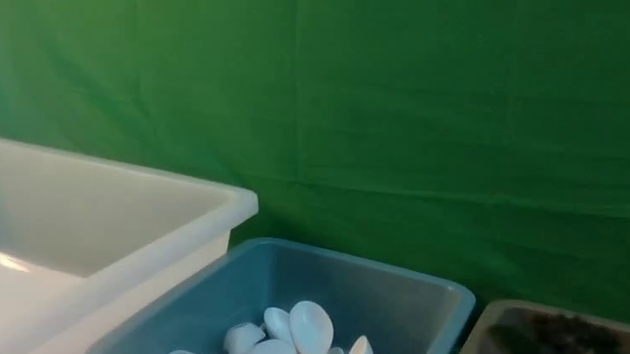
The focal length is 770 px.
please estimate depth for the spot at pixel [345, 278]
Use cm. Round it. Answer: Looks like 74 centimeters.
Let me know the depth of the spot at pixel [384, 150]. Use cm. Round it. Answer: About 71 centimeters.
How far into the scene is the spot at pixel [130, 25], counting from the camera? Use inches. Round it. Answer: The depth is 31 inches.
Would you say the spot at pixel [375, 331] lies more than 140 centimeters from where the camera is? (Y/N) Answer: N
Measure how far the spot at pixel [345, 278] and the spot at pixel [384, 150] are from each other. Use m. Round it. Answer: About 0.13 meters.
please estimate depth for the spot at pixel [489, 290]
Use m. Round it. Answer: Roughly 0.71 meters from the viewpoint.
